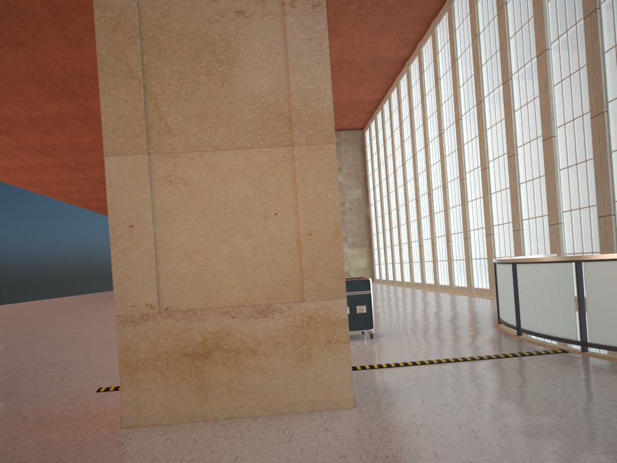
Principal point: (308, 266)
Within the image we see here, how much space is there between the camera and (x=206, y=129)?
23.0ft

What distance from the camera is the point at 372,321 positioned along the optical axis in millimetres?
13335

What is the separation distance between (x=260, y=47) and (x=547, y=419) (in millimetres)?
5793

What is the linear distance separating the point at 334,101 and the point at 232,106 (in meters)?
45.4

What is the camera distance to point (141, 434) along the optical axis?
6.53 metres

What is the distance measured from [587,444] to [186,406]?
465cm

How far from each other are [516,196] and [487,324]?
12254 mm

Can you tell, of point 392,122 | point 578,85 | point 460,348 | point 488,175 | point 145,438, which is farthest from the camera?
point 392,122

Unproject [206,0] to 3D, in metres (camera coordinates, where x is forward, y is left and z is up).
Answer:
(7.03, 1.34, 3.50)

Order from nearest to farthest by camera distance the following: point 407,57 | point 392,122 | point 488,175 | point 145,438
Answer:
1. point 145,438
2. point 488,175
3. point 407,57
4. point 392,122

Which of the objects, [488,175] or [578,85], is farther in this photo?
[488,175]

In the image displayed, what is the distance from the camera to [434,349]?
11.1m

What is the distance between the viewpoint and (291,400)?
277 inches

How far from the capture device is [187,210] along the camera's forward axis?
6996 mm

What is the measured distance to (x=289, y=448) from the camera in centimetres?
564

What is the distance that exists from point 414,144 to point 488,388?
117 ft

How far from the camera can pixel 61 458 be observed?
5860 mm

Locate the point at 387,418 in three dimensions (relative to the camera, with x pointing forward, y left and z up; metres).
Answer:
(6.51, -0.96, -1.85)

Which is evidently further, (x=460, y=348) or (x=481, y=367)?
(x=460, y=348)

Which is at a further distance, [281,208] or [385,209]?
[385,209]

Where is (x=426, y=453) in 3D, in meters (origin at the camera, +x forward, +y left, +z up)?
(5.24, -1.16, -1.83)

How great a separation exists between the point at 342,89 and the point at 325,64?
42043 mm

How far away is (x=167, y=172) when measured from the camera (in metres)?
6.98
